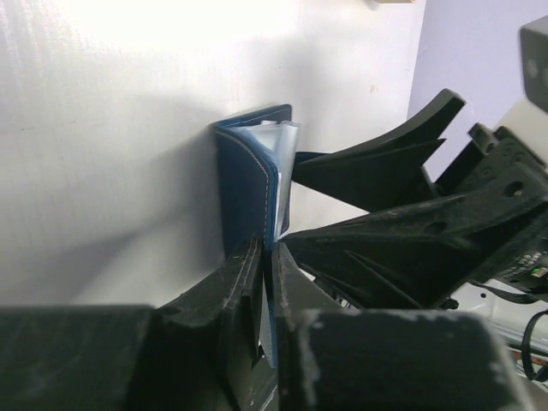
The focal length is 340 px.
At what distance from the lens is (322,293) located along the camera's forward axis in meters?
0.088

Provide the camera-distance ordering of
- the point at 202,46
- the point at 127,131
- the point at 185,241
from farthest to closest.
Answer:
the point at 185,241 > the point at 202,46 > the point at 127,131

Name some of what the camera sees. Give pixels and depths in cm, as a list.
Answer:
- card holder (249, 171): 16.7 cm
- table (104, 128): 12.8 cm

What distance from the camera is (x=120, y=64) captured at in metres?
0.127

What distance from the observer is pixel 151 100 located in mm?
143

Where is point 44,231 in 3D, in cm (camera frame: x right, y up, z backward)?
(-8.2, -0.8, -11.7)

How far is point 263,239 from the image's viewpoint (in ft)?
0.468

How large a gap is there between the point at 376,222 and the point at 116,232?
0.399 ft

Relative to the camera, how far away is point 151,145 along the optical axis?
149 mm

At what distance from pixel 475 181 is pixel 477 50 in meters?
0.590

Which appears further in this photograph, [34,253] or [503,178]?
[503,178]

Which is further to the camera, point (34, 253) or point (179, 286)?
point (179, 286)

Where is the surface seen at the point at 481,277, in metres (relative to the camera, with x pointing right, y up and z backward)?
(0.093, -0.031, -0.149)

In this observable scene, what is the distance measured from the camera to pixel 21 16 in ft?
0.322

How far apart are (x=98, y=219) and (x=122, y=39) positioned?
70mm

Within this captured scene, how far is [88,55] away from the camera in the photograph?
0.116 metres

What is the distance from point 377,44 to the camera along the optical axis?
0.396 meters

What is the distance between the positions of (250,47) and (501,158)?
148 mm
